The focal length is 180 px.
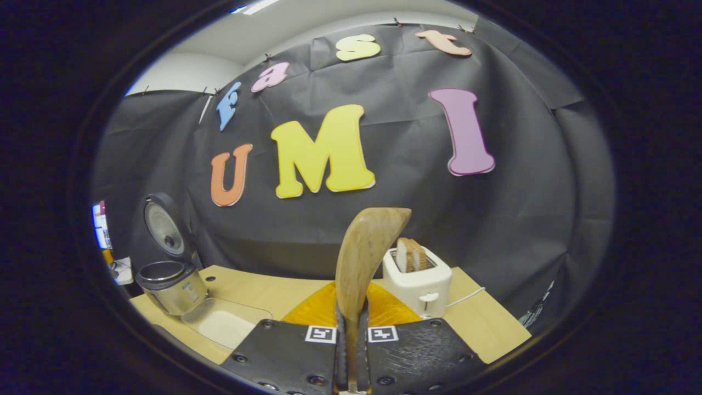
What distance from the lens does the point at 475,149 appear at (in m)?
0.375

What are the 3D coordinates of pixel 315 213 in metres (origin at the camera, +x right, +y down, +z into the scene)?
(-0.103, -0.002, 0.571)

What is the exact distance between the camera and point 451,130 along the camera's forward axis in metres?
0.388

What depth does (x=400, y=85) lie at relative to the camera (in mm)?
438

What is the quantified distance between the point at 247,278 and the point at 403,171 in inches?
29.40

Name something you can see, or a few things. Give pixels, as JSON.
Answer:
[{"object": "spoon", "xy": [365, 257]}]

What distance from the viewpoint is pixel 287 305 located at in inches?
17.91

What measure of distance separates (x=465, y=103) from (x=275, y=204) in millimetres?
742

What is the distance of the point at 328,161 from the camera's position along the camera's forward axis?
0.538m

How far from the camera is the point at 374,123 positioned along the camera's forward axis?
475mm

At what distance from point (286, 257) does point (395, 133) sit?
0.598m

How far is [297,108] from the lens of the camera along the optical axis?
563 millimetres

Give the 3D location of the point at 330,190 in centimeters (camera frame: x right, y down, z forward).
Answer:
(-5.2, -8.3, 54.5)

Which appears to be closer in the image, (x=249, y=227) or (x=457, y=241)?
(x=457, y=241)

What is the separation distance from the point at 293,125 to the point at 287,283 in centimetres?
66.7

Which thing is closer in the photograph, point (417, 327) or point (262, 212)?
point (417, 327)

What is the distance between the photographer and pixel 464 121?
1.205 ft
